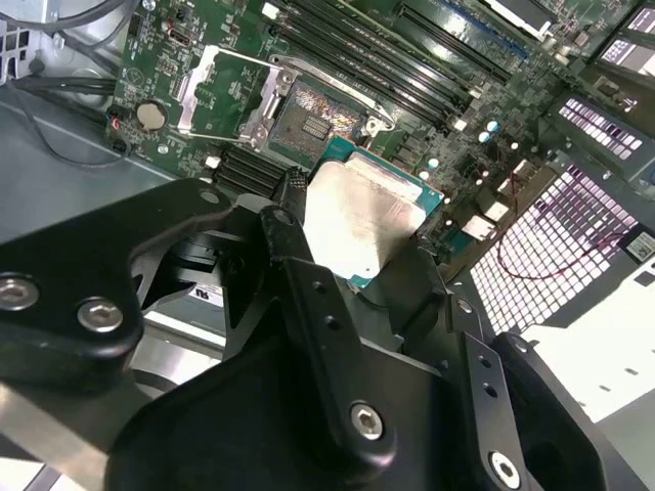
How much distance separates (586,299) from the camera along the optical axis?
0.222m

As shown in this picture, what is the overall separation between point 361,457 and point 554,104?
31.2 centimetres

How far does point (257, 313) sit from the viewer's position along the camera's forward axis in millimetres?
94

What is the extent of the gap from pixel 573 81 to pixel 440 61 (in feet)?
0.281

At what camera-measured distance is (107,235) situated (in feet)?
0.242

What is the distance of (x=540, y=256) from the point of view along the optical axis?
0.271 meters

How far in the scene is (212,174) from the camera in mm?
317

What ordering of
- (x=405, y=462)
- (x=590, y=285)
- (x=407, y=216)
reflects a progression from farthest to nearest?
(x=590, y=285)
(x=407, y=216)
(x=405, y=462)

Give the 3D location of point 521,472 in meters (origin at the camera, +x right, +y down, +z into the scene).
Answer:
(0.033, 0.039, 0.068)

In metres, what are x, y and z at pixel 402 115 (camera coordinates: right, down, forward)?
(0.057, -0.095, 0.300)

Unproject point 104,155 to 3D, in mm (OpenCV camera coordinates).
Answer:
(-170, -67, 310)

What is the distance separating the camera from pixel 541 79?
28.4cm

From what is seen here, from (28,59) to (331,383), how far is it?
1.142 feet

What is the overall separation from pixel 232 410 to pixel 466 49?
282 millimetres

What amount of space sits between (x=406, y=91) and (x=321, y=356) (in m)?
0.262

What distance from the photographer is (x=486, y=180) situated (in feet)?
1.066

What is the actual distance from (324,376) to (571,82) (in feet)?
0.869

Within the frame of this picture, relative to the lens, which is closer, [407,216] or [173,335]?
[407,216]

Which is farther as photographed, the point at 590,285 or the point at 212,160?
the point at 212,160

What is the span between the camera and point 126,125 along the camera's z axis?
310 mm

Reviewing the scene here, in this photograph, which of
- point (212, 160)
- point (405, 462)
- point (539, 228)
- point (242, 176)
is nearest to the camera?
point (405, 462)

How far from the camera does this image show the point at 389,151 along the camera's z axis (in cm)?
31.7

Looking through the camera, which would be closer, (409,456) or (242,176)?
(409,456)
